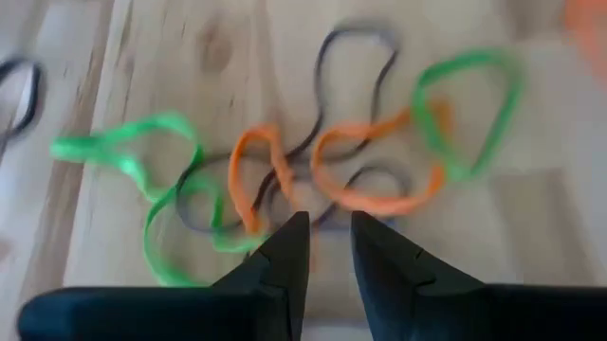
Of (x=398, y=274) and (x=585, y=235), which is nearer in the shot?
(x=398, y=274)

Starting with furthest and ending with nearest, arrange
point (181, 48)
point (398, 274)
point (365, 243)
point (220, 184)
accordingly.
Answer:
1. point (181, 48)
2. point (220, 184)
3. point (365, 243)
4. point (398, 274)

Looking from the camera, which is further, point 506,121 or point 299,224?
point 506,121

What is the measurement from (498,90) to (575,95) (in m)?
0.033

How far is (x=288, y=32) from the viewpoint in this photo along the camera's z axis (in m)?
0.167

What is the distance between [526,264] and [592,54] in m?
0.110

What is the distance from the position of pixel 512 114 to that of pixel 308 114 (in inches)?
3.65

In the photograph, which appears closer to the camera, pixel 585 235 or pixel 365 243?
pixel 365 243

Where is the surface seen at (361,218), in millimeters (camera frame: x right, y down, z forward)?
(18, 15, 100)

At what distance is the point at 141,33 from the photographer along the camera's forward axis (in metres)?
0.177

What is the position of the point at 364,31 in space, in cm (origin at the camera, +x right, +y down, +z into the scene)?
(3.2, -7.6, 16.3)

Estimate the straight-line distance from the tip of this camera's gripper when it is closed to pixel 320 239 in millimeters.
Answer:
17

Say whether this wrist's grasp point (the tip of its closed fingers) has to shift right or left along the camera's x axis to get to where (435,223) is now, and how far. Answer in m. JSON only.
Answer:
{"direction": "right", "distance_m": 0.042}

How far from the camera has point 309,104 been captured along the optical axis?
0.149 meters

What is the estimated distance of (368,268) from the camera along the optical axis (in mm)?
85

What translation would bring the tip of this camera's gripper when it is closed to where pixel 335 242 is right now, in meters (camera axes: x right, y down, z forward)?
(0.002, 0.009, 0.014)

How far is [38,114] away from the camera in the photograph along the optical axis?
16.1 centimetres

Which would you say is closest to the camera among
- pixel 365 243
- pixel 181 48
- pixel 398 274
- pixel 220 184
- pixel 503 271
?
pixel 398 274

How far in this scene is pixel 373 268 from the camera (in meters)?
0.081

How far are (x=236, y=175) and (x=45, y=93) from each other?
4.89 inches

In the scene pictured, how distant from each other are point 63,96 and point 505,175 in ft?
0.730

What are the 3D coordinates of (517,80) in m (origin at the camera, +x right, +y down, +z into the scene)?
(0.100, -0.044, 0.144)

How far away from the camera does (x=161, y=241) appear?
5.11 inches

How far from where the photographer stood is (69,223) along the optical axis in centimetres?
13.7

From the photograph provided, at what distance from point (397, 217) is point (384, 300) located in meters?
0.056

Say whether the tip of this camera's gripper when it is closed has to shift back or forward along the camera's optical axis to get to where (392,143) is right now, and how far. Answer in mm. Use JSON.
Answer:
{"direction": "forward", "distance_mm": 27}

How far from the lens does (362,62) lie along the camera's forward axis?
0.155 meters
